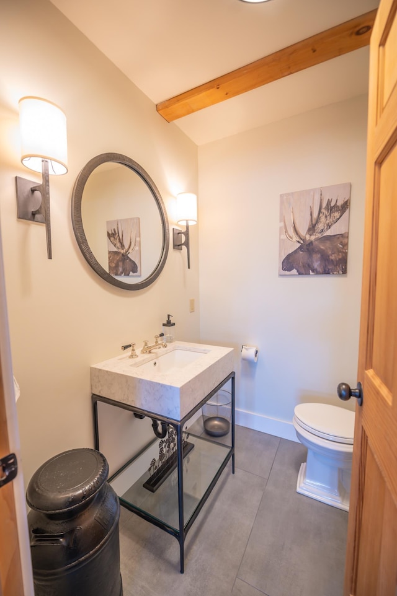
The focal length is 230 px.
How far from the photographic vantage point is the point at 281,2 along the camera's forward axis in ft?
3.49

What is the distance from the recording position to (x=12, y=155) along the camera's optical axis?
0.92 m

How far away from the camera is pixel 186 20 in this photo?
1136 mm

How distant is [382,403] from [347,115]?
190cm

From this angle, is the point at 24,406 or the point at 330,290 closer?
the point at 24,406

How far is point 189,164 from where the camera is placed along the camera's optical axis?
80.8 inches

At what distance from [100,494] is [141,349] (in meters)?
0.78

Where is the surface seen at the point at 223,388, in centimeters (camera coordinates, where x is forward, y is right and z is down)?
(207, 22, 81)

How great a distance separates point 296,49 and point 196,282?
1.63 m

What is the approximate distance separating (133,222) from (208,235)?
33.5 inches

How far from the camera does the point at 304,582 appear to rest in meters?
1.04

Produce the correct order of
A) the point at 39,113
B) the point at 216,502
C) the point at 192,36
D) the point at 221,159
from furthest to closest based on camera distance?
the point at 221,159 > the point at 216,502 > the point at 192,36 > the point at 39,113

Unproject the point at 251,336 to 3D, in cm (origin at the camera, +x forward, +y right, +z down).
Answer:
(207, 47, 34)

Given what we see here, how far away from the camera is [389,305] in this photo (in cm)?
64

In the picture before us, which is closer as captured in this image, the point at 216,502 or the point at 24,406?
the point at 24,406

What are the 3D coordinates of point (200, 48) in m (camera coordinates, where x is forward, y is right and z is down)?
(1.27, 0.01, -1.36)

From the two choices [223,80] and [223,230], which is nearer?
[223,80]

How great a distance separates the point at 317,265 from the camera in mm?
1756

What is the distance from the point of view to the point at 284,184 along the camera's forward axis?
6.04 feet

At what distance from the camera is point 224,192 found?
2076mm

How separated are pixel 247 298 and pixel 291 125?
1.38m

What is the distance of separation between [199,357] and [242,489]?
2.98ft

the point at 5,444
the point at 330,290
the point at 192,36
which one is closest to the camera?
the point at 5,444
